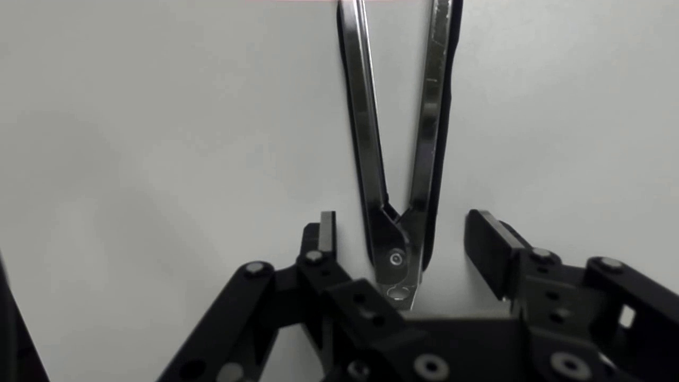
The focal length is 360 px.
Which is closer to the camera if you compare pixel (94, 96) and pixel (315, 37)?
pixel (315, 37)
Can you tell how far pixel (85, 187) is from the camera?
21.8 cm
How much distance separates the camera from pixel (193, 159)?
19.8 cm
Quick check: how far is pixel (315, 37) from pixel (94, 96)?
13.6 cm
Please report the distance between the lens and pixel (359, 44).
15.7 cm
